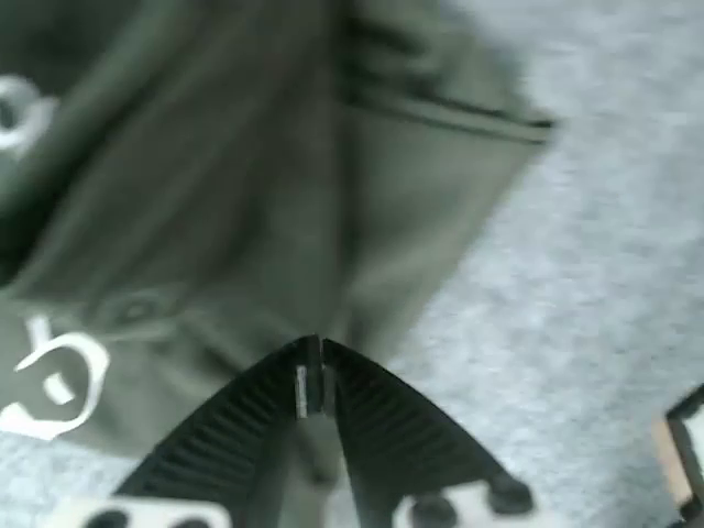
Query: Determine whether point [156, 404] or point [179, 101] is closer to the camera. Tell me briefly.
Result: Point [179, 101], by the look of it.
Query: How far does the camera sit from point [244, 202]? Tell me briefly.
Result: It's roughly 12.0 centimeters from the lens.
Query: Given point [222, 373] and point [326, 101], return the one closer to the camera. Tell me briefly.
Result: Closer: point [326, 101]
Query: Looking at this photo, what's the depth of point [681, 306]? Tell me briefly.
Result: Close to 13.1 centimeters.
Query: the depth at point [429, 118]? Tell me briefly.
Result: Point [429, 118] sits about 11.3 centimeters away.
